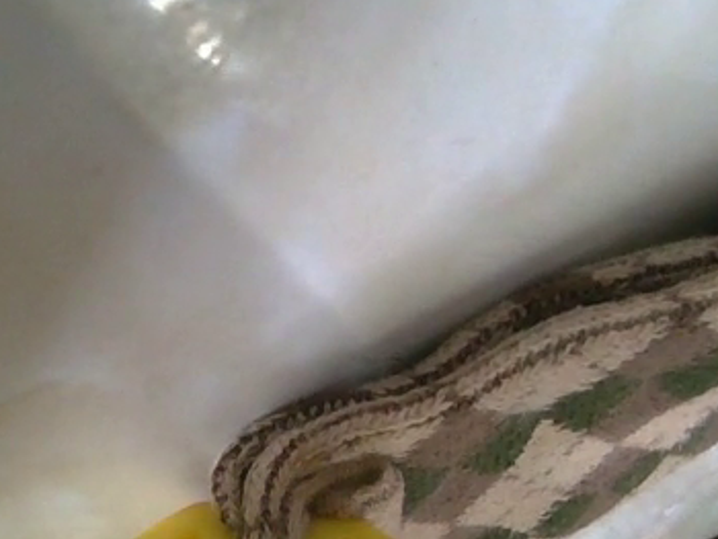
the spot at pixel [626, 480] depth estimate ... 13.7 cm
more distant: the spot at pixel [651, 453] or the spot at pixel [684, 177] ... The spot at pixel [651, 453]
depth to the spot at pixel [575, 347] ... 9.5 cm
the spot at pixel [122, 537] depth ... 8.9 cm
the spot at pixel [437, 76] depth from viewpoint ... 6.4 cm
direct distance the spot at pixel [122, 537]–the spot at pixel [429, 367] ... 4.0 cm
